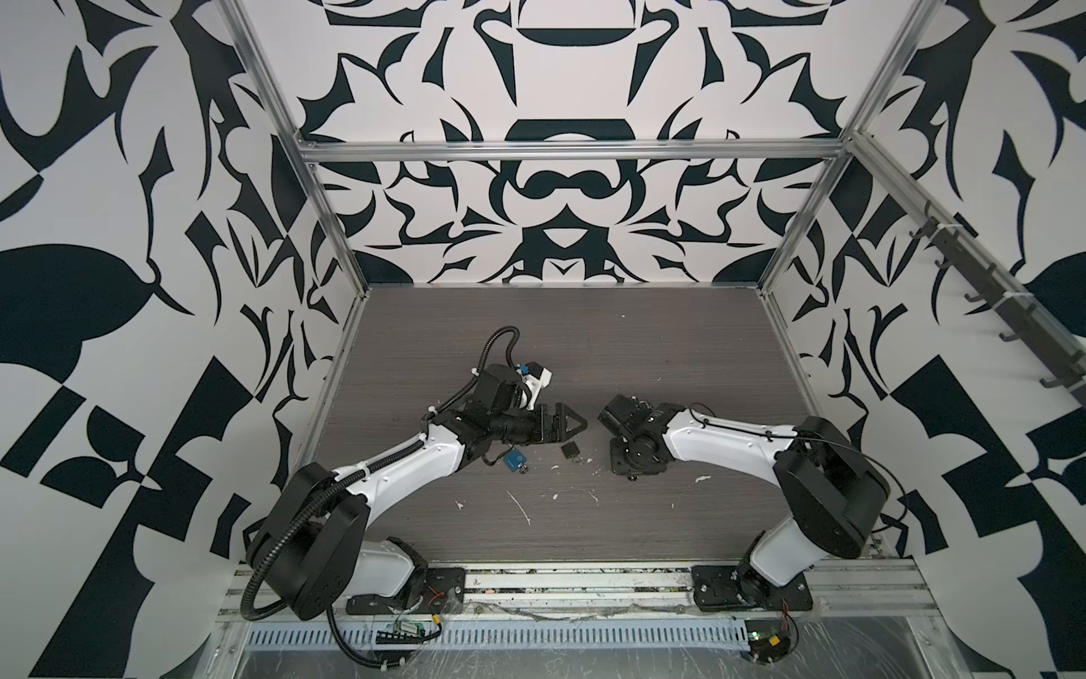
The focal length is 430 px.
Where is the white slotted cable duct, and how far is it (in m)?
(453, 635), 0.718 m
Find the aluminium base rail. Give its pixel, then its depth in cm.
(489, 591), 76.7 cm
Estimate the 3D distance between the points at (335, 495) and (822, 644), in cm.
80.2
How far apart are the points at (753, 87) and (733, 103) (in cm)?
4.4
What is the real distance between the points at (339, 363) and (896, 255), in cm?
128.2
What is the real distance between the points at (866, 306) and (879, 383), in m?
0.161
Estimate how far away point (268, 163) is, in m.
0.889
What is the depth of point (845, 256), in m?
0.974
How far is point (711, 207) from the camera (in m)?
1.102
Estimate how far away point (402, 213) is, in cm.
110.0
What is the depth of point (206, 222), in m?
0.718
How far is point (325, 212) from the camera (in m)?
1.062
